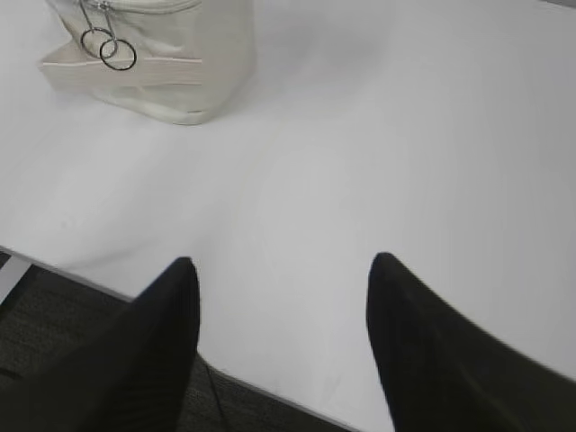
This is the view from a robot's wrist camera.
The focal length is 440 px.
distance camera to the point at x=144, y=408 ... 77 millimetres
measured depth of the point at x=463, y=87 ... 457 millimetres
the point at x=271, y=252 depth value ... 340 millimetres
